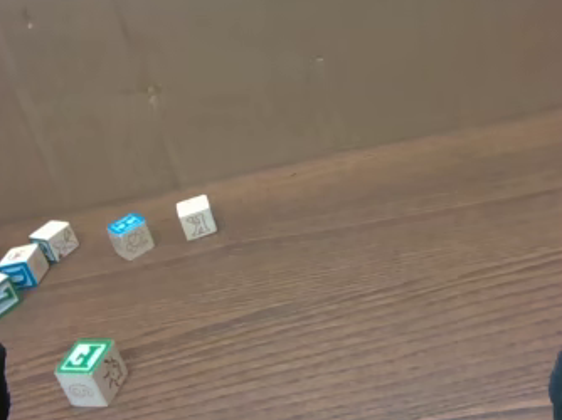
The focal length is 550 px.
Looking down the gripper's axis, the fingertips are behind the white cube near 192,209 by 38.2 cm.
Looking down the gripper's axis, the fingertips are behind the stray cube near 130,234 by 36.6 cm.
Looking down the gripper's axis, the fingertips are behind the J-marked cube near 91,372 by 18.7 cm.
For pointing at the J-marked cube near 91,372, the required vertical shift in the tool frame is down.
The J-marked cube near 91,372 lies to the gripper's left.
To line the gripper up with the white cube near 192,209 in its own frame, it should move 9.6 cm left and 17.9 cm down.
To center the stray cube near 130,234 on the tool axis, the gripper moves 15.3 cm left and 19.8 cm down.
